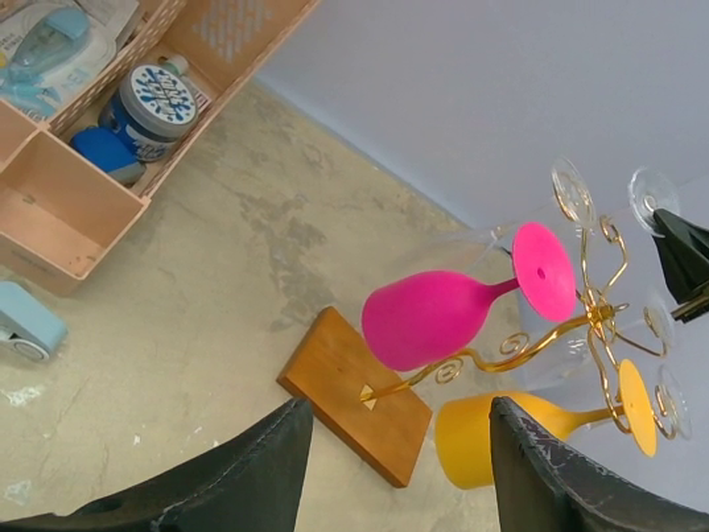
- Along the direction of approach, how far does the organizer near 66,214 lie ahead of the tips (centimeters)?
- About 27.6 cm.
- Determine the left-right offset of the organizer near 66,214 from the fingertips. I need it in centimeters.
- Left: 29.6 cm.
